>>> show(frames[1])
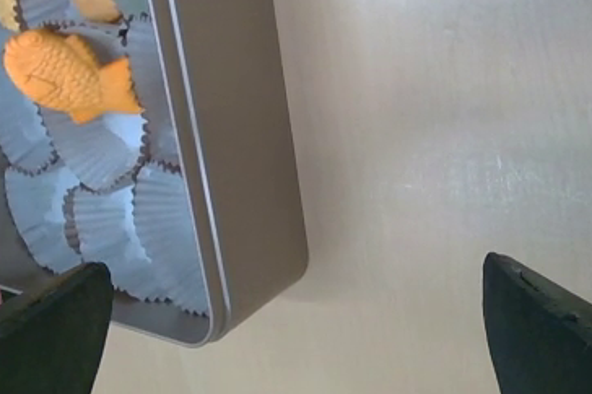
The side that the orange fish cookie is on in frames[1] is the left.
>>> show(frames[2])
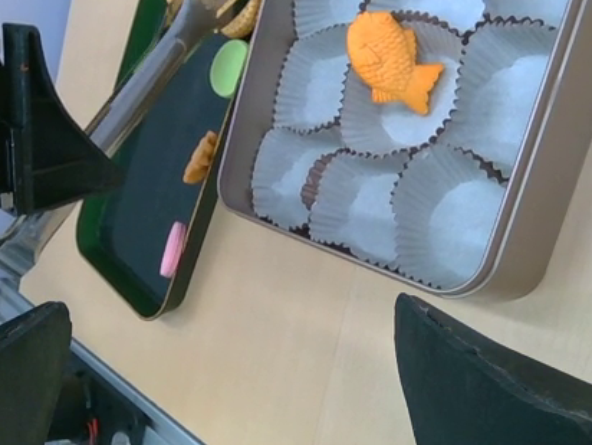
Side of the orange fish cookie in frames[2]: right.
